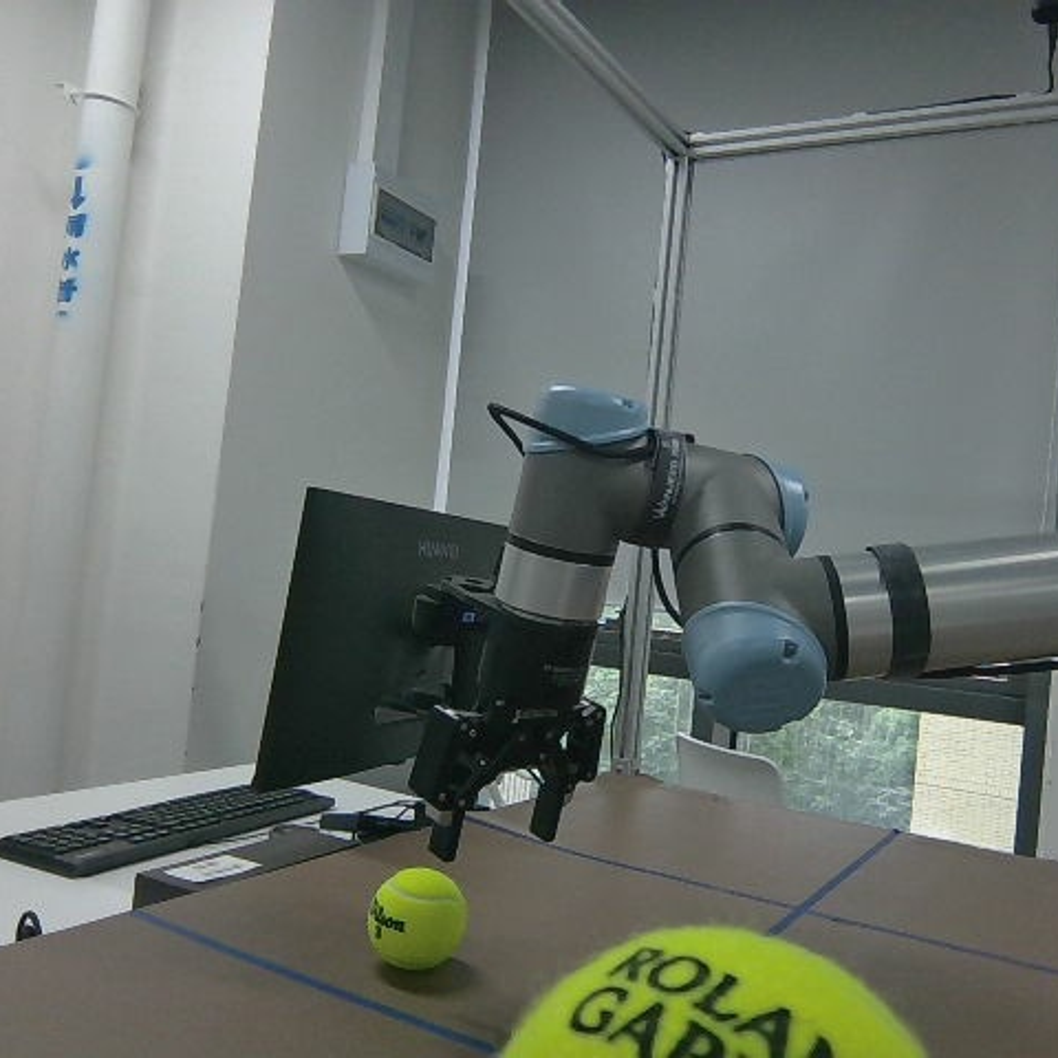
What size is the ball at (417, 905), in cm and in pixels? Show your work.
True size ~ 6.7 cm
Edges: (417, 867), (417, 968)
Size in the image = 968 - 867 = 101 px
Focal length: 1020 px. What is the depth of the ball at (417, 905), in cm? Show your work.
Depth = focal length * true size / size in the image = 1020 * 6.7 / 101 = 67.7 cm
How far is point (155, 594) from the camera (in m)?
2.411
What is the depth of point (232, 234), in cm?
239.5
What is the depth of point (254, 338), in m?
2.435
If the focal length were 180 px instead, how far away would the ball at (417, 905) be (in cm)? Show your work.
Depth = focal length * true size / size in the image = 180 * 6.7 / 101 = 11.9 cm
